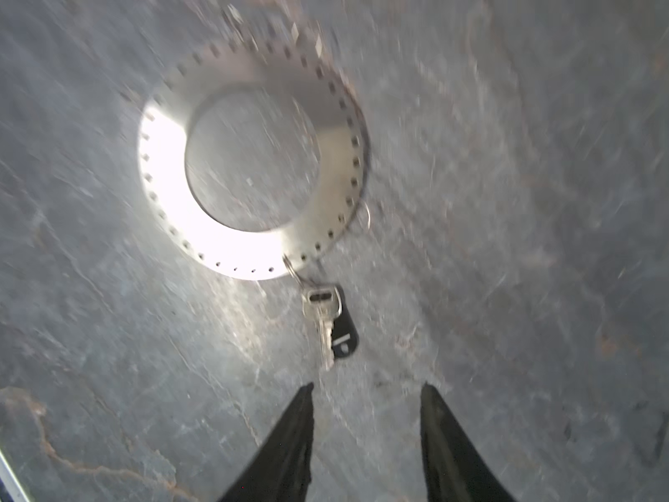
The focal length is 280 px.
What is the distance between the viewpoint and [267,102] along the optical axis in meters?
0.18

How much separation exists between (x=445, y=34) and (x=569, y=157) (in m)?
0.11

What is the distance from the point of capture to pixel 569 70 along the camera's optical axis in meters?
0.17

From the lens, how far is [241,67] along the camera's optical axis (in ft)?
0.59

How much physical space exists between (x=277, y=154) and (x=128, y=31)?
112mm

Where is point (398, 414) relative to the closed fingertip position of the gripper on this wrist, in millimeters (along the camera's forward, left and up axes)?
(101, -36, -59)

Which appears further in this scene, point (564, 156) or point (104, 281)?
point (104, 281)

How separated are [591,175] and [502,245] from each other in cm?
7.6

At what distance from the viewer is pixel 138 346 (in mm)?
202

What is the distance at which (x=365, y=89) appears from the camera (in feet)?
0.58

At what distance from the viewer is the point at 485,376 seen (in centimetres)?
19.0

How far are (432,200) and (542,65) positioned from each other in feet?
0.36

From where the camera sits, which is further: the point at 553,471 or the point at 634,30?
the point at 553,471

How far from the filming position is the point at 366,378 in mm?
195

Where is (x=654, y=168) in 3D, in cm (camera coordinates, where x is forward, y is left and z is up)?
(16.9, -22.0, 5.3)

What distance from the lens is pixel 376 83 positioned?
0.18m

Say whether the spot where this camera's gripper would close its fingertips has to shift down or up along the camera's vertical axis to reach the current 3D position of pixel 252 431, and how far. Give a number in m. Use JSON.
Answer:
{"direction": "down", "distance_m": 0.068}

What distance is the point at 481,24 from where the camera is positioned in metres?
0.17

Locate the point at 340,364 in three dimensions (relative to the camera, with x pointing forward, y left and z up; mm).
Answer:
(195, -6, -72)

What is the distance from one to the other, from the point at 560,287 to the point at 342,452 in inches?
7.32

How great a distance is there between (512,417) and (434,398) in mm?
162

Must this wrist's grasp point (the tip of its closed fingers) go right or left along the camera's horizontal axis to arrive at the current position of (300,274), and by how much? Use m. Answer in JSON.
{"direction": "left", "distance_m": 0.031}

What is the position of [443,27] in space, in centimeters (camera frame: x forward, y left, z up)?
(17.0, -7.0, 13.5)

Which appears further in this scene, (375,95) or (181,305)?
(181,305)

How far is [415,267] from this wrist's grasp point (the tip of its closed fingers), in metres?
0.11
